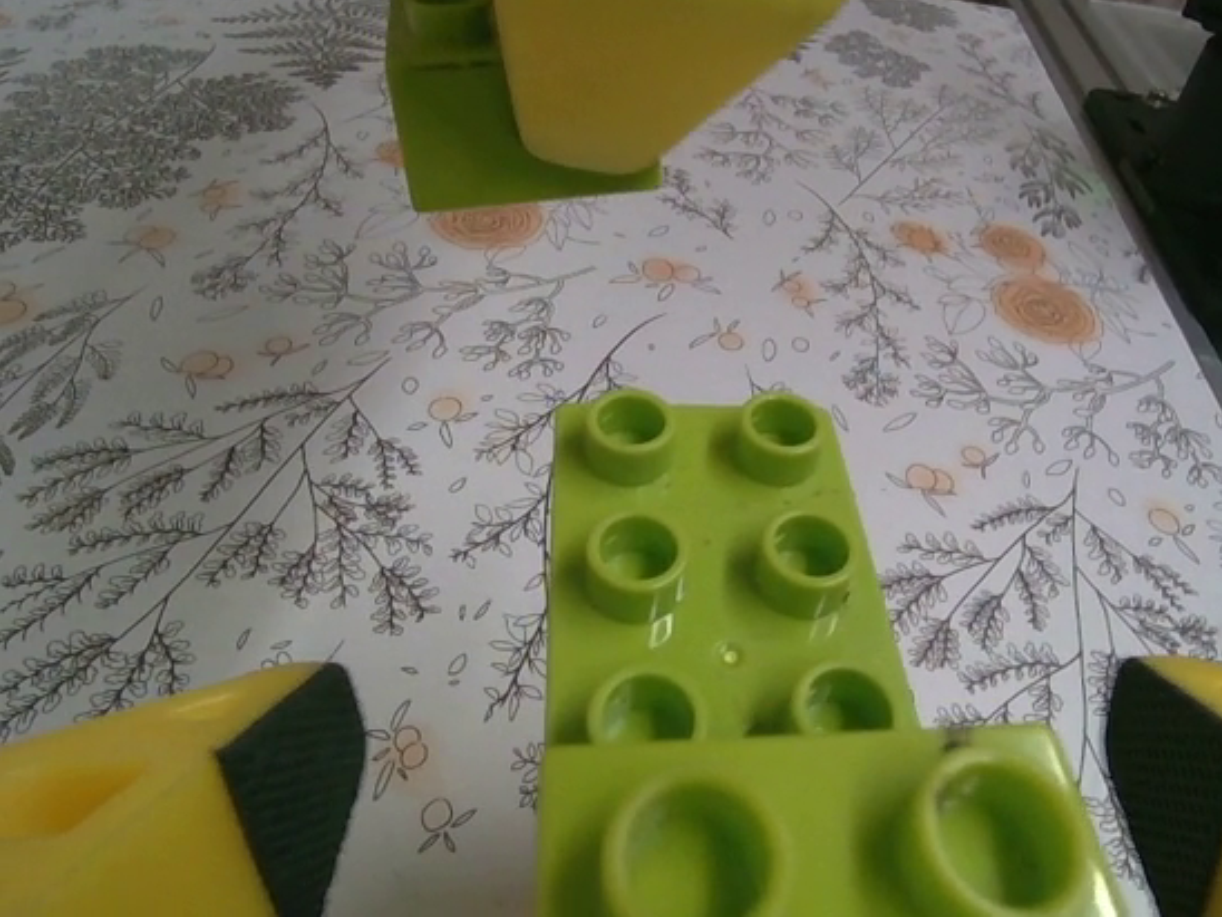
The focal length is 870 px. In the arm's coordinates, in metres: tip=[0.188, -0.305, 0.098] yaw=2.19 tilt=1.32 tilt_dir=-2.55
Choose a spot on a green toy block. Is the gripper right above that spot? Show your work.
Green toy block: at (913, 822)
Where the gripper would land: (731, 700)
Error right in the picture ≈ 0.009 m
Error up in the picture ≈ -0.026 m
Picture right, in the arm's axes = (cos(yaw), sin(yaw)) = (cos(2.19), sin(2.19)) = (-0.580, 0.814)
Picture up, in the arm's axes = (-sin(yaw), cos(yaw)) = (-0.814, -0.580)
Move = error right × picture right + error up × picture up = 0.009 × (-0.580, 0.814) + (-0.026) × (-0.814, -0.580) = (0.016, 0.022) m
Goal = tip + move = (0.188, -0.305) + (0.016, 0.022) = (0.204, -0.283) m
Distance to move = √(0.016² + 0.022²) = 0.027 m
Lined up (within 0.02 m)? 0.027 ≥ 0.02, so no
